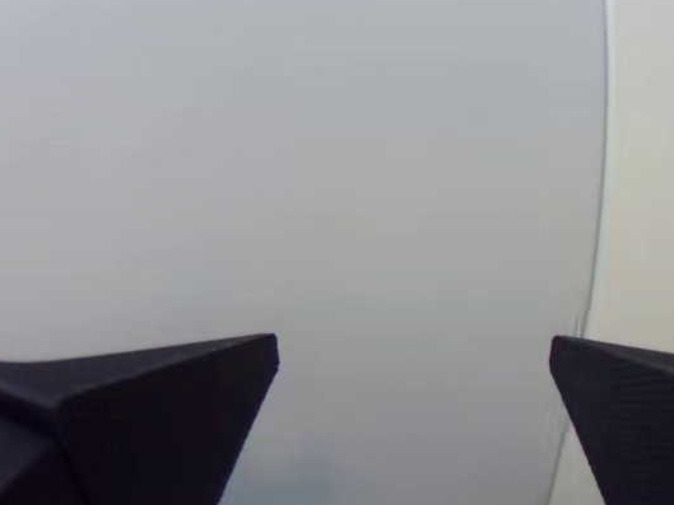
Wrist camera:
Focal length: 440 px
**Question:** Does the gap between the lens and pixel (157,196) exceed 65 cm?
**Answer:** No.

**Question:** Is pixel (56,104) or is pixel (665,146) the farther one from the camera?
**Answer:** Pixel (665,146).

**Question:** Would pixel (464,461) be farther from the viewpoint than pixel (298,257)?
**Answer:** Yes.

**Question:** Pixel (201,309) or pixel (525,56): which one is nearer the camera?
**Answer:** Pixel (201,309).

